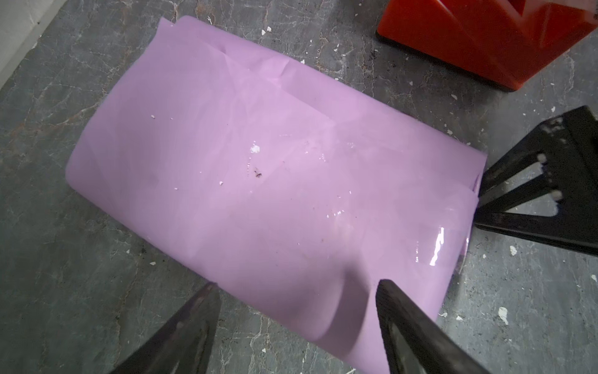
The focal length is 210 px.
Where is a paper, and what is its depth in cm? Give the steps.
Location: (258, 162)
Edge pixels: (102, 103), (451, 277)
Span in the image = sqrt((451 - 102)**2 + (277 - 103)**2) = 390 px
Physical span ~ 21.1 cm
Depth = focal length * physical span / span in the image = 210 * 21.1 / 390 = 11.4 cm
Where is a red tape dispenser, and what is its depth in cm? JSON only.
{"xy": [485, 35], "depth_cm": 17.9}
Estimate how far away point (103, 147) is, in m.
0.117
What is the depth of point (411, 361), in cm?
7.7
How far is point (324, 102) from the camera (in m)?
0.127
